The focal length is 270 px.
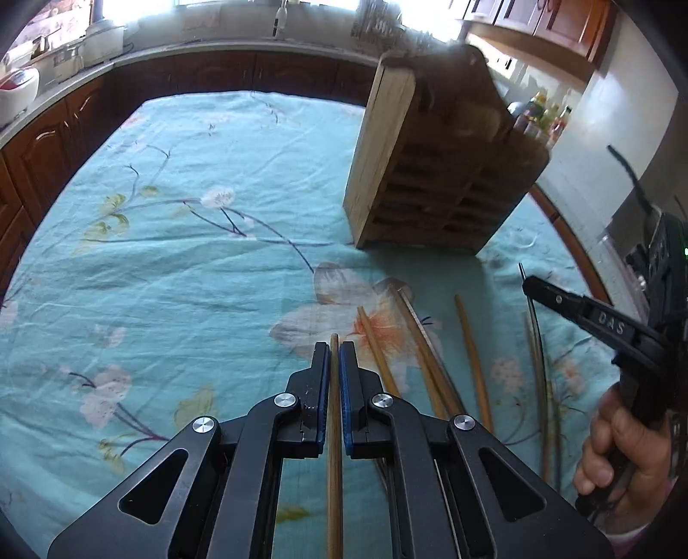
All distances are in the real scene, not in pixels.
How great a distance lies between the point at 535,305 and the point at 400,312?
180mm

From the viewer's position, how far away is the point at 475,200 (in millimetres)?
183

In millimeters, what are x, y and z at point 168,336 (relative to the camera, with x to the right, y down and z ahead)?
(-97, 32, 135)

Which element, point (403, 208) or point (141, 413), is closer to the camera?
point (141, 413)

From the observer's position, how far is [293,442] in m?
0.062

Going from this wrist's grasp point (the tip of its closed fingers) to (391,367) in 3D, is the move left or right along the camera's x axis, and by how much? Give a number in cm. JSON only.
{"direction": "right", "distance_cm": 3.8}

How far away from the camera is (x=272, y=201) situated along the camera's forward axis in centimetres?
22.1

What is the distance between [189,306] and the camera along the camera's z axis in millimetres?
150

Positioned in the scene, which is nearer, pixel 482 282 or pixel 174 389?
pixel 174 389

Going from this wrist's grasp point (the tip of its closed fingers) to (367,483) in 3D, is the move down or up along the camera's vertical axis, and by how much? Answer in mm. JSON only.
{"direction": "down", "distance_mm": 75}

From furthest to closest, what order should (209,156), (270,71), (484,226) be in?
(270,71)
(209,156)
(484,226)

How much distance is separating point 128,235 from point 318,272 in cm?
15.8

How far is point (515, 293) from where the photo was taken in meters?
0.230

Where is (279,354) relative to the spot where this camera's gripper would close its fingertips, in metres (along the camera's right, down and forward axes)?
(-0.030, 0.007, 0.018)

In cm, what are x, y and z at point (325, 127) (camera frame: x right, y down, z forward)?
(-0.8, -22.7, 34.1)

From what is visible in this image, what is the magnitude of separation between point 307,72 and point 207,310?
1148 millimetres

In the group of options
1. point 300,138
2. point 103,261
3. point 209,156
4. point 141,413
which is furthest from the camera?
point 300,138

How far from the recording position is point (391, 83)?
13.0 cm

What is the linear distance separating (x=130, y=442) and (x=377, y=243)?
22.7 cm

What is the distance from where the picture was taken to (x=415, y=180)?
163mm

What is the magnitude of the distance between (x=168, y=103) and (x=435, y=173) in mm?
457

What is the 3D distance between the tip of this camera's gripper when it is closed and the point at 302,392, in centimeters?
5.0

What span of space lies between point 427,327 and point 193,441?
167mm

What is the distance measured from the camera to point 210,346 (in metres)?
0.140

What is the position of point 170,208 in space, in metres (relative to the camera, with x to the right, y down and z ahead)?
(-0.137, -0.063, 0.191)

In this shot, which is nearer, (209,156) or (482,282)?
(482,282)

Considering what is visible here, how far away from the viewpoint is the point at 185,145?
0.823ft
